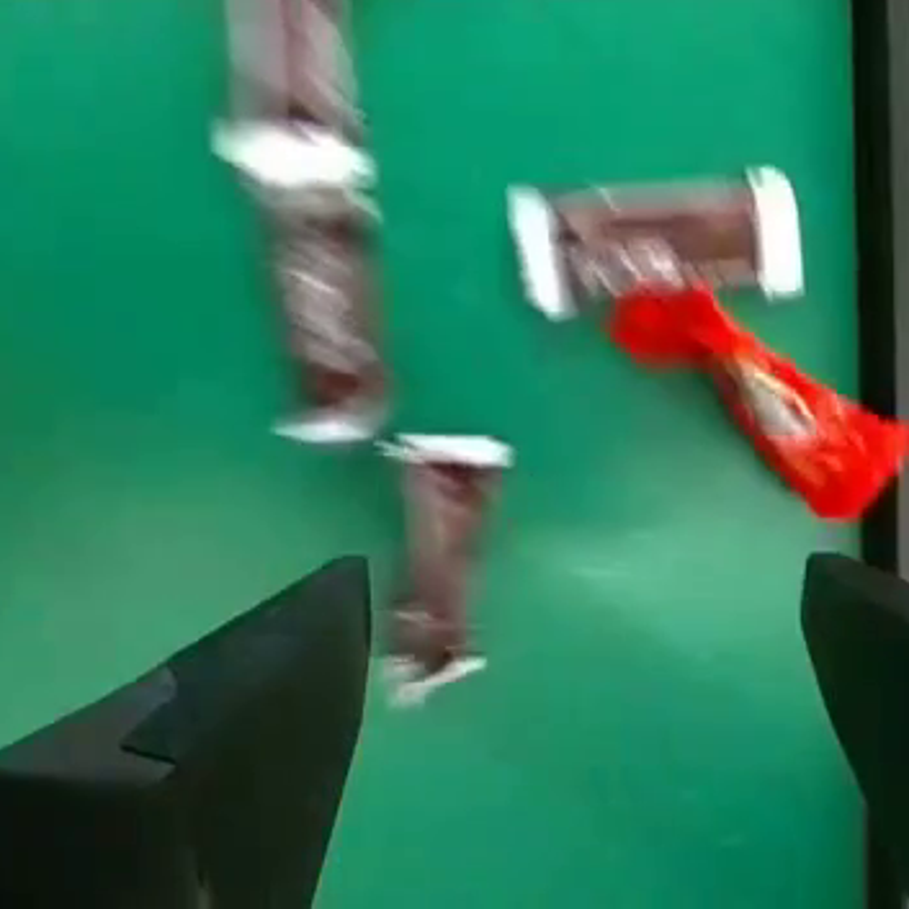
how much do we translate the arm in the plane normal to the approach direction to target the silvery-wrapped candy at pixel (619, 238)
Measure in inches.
1 inch to the right, then 1 inch up
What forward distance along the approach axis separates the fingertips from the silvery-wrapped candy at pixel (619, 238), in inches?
6 inches
